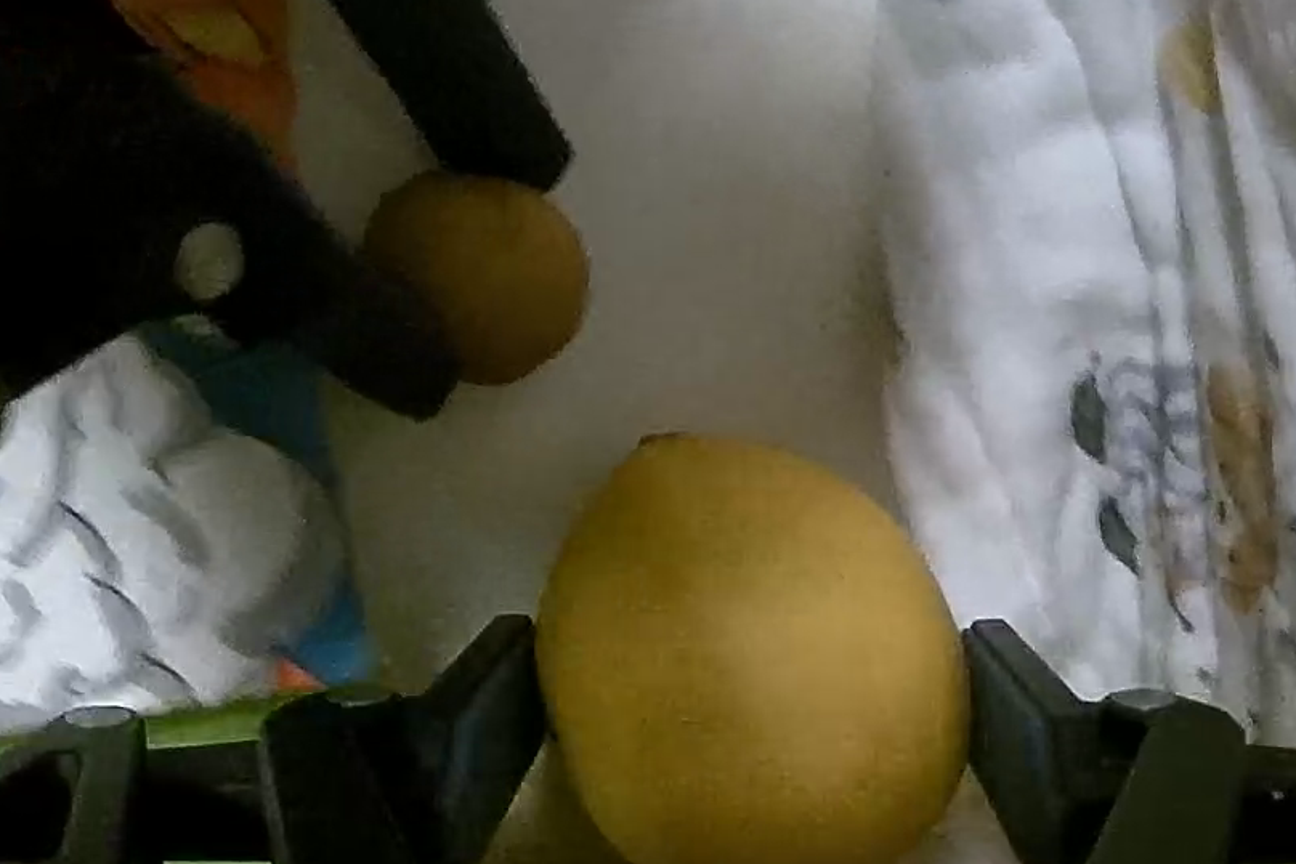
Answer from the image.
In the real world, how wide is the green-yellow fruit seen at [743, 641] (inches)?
2.1 inches
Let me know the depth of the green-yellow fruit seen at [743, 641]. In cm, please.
12.5 centimetres
